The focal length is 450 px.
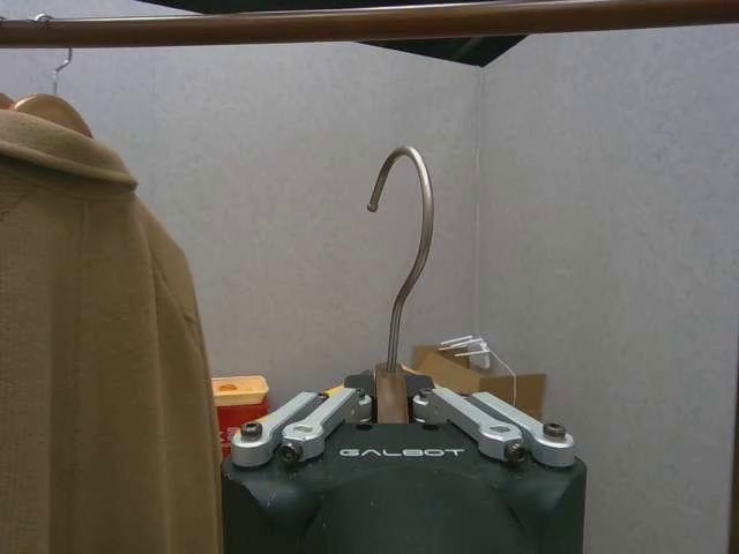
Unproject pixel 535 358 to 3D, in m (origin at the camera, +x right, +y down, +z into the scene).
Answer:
(0.693, 0.318, 1.830)

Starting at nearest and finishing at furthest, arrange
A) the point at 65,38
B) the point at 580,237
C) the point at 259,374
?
the point at 65,38 < the point at 580,237 < the point at 259,374

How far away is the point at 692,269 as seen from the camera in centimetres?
122.1

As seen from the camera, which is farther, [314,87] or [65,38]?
[314,87]

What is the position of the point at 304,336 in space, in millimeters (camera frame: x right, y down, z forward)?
(-276, 259, 2081)

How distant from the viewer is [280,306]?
2.041 meters

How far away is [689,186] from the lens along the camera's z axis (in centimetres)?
123.6

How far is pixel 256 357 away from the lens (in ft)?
6.631

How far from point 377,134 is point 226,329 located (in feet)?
3.716

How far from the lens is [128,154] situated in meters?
1.823

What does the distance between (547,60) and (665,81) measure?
0.633 metres

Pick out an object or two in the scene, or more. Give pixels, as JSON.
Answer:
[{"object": "hanger", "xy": [427, 219]}]

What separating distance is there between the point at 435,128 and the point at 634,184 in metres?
1.052

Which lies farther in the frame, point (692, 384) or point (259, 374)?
point (259, 374)

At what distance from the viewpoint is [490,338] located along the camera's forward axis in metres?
2.136

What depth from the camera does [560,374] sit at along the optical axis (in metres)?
1.696

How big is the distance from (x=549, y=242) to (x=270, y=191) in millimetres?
1191

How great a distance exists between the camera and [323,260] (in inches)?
82.36
